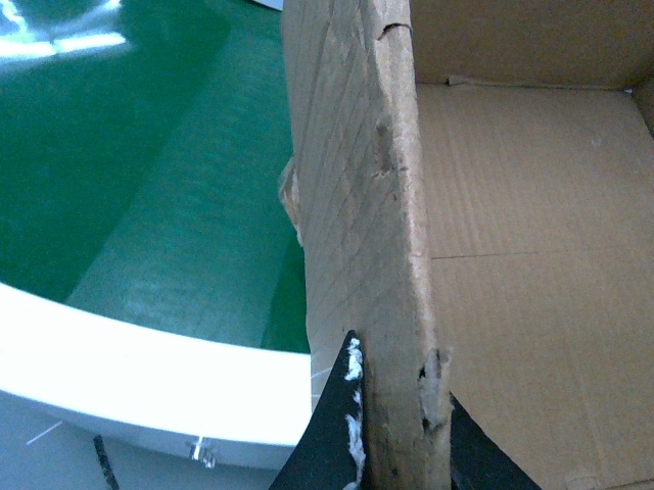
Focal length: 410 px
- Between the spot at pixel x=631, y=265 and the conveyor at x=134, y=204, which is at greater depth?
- the conveyor at x=134, y=204
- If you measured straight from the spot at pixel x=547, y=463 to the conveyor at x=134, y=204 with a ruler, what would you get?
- ~410 mm
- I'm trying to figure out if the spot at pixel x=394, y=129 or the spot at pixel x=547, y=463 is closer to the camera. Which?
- the spot at pixel x=394, y=129
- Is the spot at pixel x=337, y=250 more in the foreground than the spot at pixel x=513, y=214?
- yes
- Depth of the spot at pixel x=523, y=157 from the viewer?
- ~322 mm
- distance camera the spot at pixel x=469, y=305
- ~269 mm
